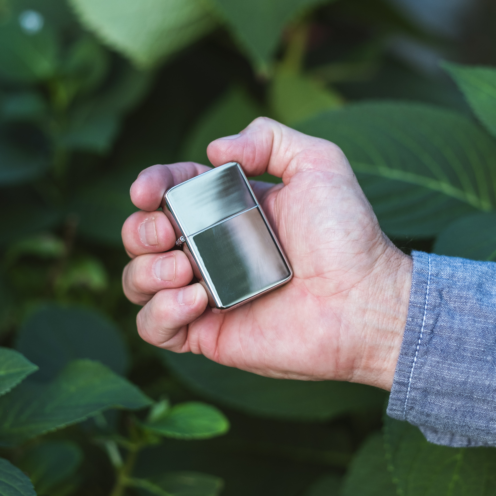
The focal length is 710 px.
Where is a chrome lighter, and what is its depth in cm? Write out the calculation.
Position in the image: (227, 237)
Edges: (199, 175), (256, 297)
Size in pixels = √((256 − 199)² + (297 − 175)²) = 135 px
Physical size ≈ 5.7 cm
Distance = focal length × physical size ÷ size in pixels = 710 × 5.7 ÷ 135 = 30.0 cm
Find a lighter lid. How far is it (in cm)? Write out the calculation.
Position in the image: (210, 198)
Edges: (173, 214), (246, 181)
Size in pixels = √((246 − 173)² + (214 − 181)²) = 80 px
Physical size ≈ 3.4 cm
Distance = focal length × physical size ÷ size in pixels = 710 × 3.4 ÷ 80 = 30.2 cm
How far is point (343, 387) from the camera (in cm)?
38.4
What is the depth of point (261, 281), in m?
0.300
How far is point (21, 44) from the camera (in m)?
0.440
